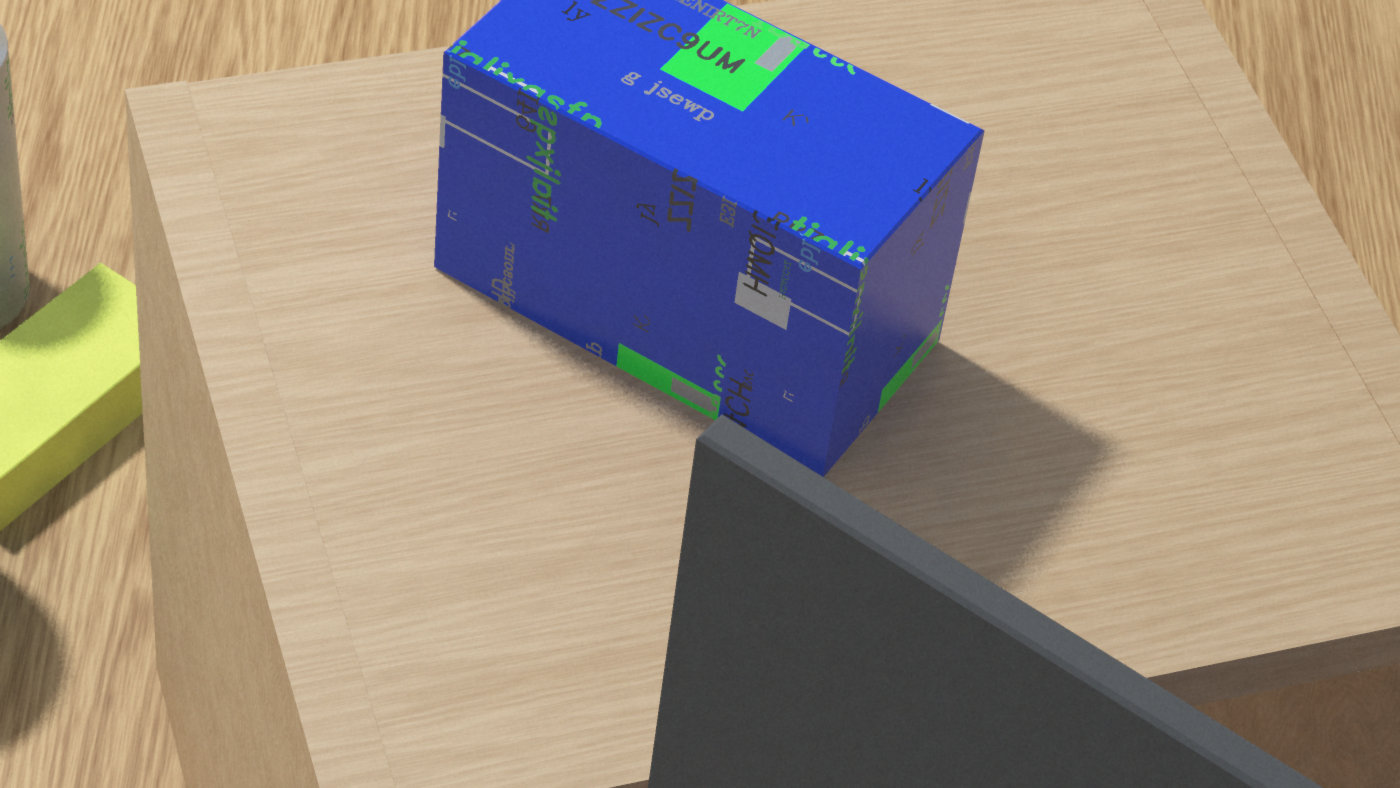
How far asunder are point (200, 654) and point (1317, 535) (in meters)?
0.346

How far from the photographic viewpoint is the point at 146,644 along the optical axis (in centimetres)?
115.4

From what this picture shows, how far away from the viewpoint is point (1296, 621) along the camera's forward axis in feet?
2.786

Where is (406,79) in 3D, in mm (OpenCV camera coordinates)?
(-86, -92, 954)

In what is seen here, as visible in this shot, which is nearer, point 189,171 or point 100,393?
point 189,171

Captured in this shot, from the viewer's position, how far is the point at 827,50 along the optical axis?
979 millimetres

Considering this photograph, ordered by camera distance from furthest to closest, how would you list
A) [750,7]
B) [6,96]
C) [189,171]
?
[6,96], [750,7], [189,171]

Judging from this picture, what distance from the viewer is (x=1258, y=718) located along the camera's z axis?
3.327 ft

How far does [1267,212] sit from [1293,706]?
15.3 cm

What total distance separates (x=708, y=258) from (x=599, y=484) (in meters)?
0.069

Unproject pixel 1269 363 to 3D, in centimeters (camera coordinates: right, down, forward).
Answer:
(15.9, -0.9, 91.0)

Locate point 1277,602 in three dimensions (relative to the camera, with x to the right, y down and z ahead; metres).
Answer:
(0.151, 0.055, 0.853)

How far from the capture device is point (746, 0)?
1411mm

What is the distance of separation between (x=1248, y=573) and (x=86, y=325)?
0.521 meters

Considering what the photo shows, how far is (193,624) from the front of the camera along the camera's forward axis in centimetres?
100.4

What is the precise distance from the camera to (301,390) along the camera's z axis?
87.1 centimetres

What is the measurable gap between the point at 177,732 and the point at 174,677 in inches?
1.20

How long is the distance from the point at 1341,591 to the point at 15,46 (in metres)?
0.697

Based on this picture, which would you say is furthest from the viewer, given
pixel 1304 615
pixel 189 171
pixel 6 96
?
pixel 6 96

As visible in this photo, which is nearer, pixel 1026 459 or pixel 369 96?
pixel 1026 459

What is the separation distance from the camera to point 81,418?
1.188 meters

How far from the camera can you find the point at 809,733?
63.1cm

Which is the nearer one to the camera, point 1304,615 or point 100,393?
point 1304,615
